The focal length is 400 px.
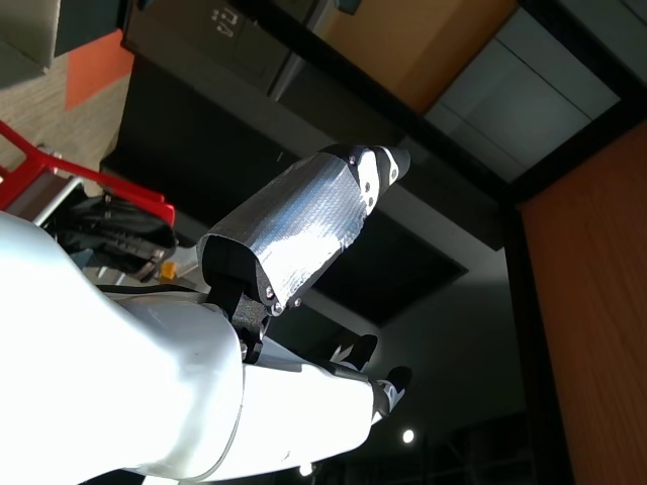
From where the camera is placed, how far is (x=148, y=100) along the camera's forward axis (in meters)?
2.62

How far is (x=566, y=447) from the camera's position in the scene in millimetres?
458

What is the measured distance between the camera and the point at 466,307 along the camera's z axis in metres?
2.78

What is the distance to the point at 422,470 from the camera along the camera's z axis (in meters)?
4.35

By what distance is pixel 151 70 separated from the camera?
2.43 metres

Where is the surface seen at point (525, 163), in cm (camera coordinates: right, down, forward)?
(107.8, -44.7, 214.8)

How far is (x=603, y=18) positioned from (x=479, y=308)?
1760 mm

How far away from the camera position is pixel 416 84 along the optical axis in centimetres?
222.2

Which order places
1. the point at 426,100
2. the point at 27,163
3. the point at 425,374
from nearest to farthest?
the point at 27,163, the point at 426,100, the point at 425,374

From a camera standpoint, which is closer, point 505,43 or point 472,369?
point 505,43

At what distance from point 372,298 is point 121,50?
2352 millimetres

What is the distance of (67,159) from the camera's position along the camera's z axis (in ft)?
8.15

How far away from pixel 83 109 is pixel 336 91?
1.46m

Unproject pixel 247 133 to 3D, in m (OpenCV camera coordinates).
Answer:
(-0.504, -0.705, 2.512)

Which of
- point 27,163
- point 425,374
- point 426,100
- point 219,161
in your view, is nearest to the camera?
point 27,163

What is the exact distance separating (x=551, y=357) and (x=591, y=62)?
44.2 cm

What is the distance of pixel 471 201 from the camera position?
244.1 centimetres

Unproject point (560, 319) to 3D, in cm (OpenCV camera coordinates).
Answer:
(33.2, 10.6, 56.1)

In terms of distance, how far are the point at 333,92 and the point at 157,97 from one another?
119.2cm

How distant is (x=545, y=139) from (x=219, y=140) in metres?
1.95

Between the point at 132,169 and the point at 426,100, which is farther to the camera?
the point at 132,169

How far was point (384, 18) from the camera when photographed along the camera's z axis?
206.1cm
